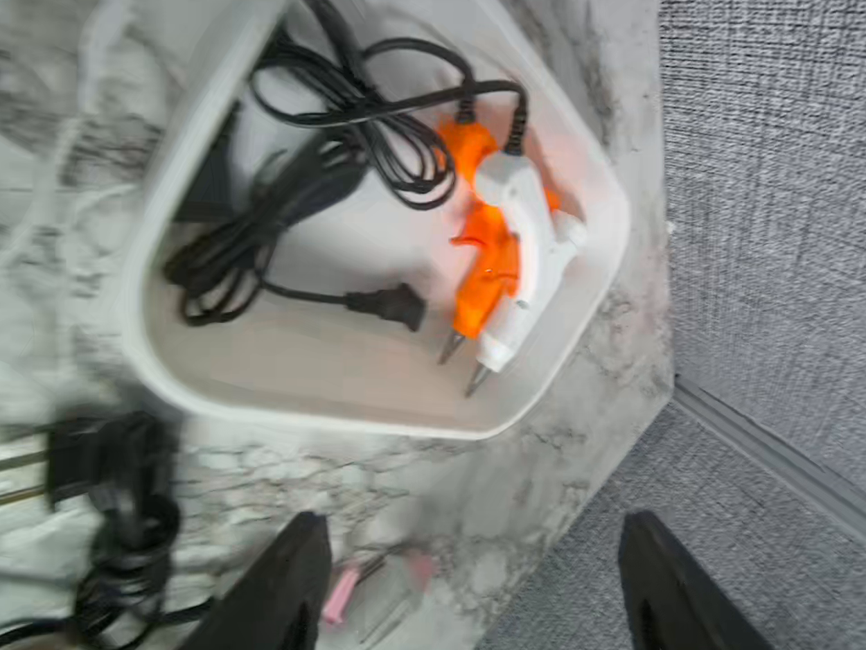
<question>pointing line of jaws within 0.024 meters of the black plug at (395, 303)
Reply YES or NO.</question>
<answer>NO</answer>
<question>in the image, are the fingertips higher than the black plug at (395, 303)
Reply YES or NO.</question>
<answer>NO</answer>
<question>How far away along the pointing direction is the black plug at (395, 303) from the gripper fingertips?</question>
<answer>0.159 meters</answer>
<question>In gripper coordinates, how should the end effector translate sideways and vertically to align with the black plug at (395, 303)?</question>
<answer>left by 0.040 meters, down by 0.043 meters</answer>
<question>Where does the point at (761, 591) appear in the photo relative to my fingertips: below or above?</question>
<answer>below</answer>
